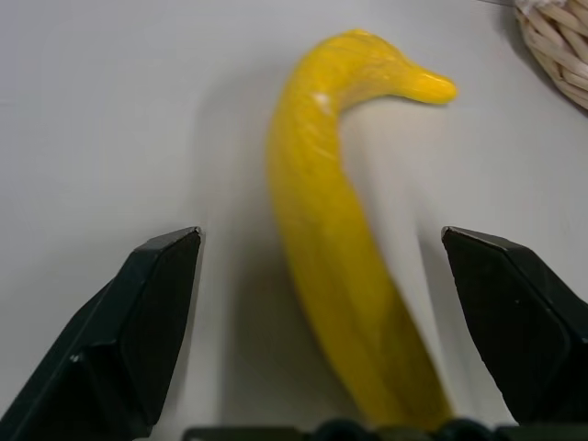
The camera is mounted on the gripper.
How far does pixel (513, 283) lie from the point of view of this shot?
Maybe 0.071 meters.
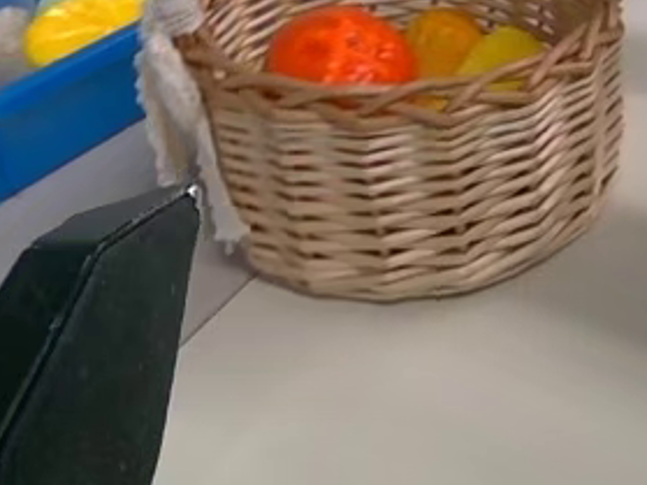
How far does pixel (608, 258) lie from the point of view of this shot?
Maybe 0.384 meters.
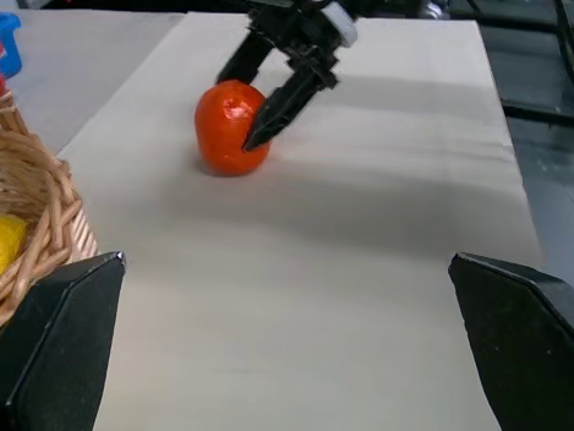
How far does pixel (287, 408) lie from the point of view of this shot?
Maybe 0.243 meters.
